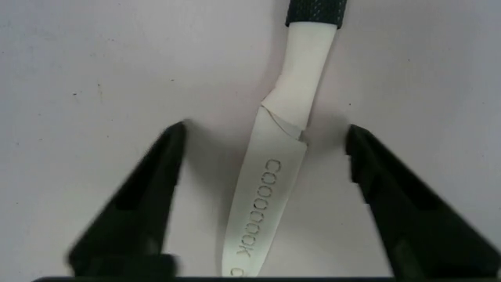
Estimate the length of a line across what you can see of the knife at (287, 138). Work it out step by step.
Real span ≈ 2.6 cm
Opposite edges: (253, 129), (306, 144)
Span in pixels = √((306 − 253)² + (144 − 129)²) = 55 px
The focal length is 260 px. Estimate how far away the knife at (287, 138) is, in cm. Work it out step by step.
Distance from the camera = focal length × real span / span in pixels = 260 × 2.6 / 55 = 12.3 cm
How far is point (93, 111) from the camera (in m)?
0.116
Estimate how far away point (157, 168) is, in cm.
9.1
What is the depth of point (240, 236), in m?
0.134
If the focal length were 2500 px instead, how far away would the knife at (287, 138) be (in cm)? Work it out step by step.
Distance from the camera = focal length × real span / span in pixels = 2500 × 2.6 / 55 = 118.2 cm
